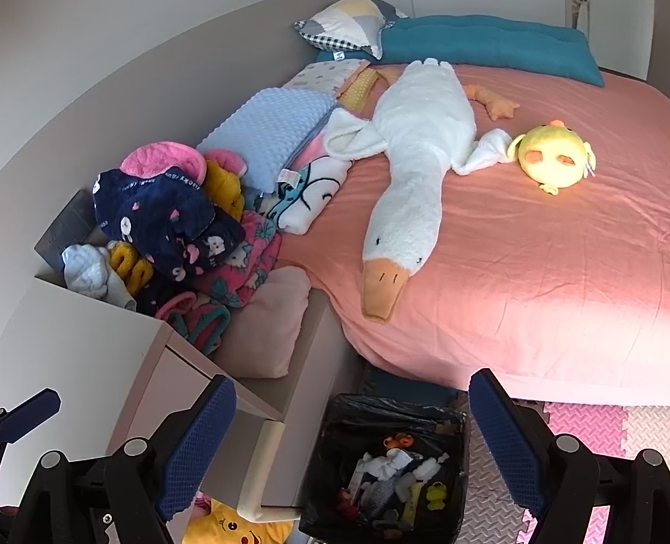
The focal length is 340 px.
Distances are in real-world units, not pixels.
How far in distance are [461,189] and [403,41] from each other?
1.05 m

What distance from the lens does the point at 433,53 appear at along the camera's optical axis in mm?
1253

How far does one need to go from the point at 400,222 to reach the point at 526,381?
1.702 ft

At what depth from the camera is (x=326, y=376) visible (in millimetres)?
720

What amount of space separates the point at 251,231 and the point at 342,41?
119.5cm

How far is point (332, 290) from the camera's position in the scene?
2.236 feet

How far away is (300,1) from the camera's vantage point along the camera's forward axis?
1.25 metres

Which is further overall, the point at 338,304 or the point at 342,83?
the point at 342,83

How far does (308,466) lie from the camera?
66.1 cm

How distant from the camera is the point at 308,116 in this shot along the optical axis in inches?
33.03

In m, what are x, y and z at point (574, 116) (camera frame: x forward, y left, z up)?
(0.851, -0.823, 0.560)

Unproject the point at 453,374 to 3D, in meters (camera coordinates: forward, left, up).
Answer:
(0.768, -0.293, -0.255)

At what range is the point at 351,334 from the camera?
762 mm

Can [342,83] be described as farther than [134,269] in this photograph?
Yes

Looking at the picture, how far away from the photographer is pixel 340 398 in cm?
73.4

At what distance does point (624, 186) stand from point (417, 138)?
0.58m

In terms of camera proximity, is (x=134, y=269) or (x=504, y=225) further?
(x=504, y=225)

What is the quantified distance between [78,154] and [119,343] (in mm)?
546

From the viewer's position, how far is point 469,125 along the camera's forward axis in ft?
2.46

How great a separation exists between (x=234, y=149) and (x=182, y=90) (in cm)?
32.6

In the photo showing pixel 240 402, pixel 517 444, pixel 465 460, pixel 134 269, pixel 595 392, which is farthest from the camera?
pixel 595 392

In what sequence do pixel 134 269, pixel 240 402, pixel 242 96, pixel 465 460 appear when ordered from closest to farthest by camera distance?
pixel 240 402, pixel 134 269, pixel 465 460, pixel 242 96

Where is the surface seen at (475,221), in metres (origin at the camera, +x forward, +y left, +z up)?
(0.653, -0.293, 0.108)
